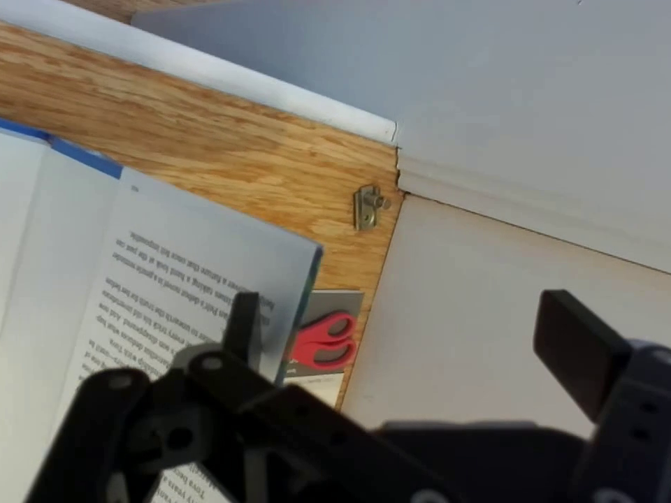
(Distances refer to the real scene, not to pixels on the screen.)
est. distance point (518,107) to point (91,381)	32 centimetres
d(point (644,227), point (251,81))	24 centimetres
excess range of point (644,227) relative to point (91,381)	19 centimetres
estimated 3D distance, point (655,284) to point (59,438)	31 centimetres
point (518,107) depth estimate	34 centimetres
